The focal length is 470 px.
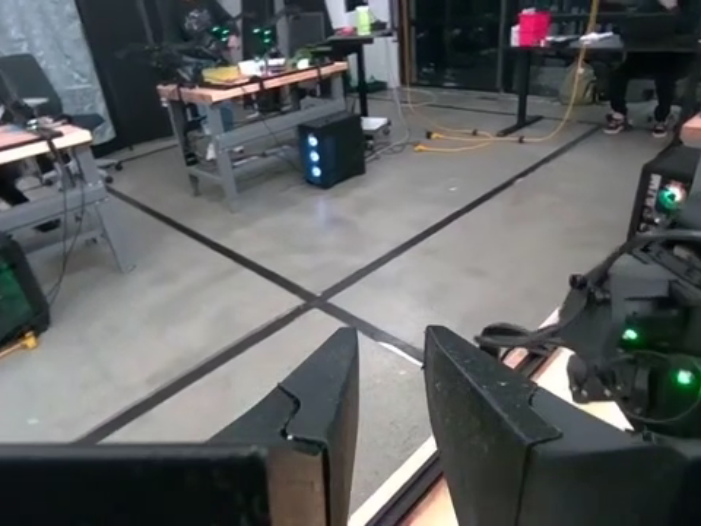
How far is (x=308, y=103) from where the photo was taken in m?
4.082

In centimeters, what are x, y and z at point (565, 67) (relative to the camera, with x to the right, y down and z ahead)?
(227.2, -205.8, 495.9)

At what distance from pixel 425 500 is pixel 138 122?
563.7cm

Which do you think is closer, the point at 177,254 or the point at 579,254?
the point at 579,254

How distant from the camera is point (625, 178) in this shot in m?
3.454

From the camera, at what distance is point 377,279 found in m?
2.614

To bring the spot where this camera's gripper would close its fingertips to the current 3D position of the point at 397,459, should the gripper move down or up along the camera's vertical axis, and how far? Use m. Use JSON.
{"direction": "down", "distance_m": 0.651}

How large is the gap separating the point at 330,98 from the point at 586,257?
2.620 metres

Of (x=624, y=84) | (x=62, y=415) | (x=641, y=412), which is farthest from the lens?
(x=624, y=84)

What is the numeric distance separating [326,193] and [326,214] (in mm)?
407

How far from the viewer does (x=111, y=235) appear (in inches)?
116.72

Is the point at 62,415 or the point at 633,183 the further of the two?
the point at 633,183

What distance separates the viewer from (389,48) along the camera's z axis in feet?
18.638

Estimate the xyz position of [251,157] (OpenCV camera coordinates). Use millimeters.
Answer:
(-893, -958, 4293)

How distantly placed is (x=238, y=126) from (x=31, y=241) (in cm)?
160.0

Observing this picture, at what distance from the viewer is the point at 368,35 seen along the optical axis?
14.372 ft

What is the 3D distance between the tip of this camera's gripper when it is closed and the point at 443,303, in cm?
230.8

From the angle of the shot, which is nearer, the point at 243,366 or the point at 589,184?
the point at 243,366

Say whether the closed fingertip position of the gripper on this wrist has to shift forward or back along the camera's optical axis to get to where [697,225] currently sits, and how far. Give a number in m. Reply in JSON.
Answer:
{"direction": "forward", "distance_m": 0.247}

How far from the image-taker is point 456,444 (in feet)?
0.271

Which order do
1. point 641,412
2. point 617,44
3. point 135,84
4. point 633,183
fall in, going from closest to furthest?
point 641,412, point 633,183, point 617,44, point 135,84

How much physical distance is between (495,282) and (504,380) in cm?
250.4

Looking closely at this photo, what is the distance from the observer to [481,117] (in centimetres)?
529.2

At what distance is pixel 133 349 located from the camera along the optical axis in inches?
89.79

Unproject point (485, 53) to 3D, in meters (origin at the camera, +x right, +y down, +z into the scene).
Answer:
(1.599, -2.483, 5.587)

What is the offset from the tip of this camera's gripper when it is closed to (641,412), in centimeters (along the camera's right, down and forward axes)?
(23.4, 10.6, 28.1)

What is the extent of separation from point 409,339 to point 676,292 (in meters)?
1.832
